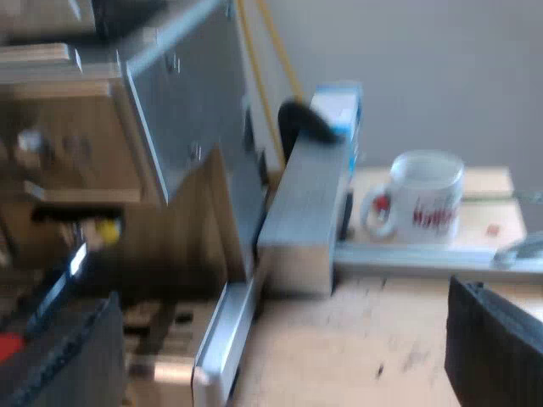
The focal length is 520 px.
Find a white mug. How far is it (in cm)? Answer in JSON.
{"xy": [422, 191], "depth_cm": 59.7}
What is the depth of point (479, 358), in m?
0.093
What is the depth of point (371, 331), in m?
0.540
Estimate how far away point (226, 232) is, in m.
0.514
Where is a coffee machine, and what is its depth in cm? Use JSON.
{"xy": [125, 114], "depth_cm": 33.5}
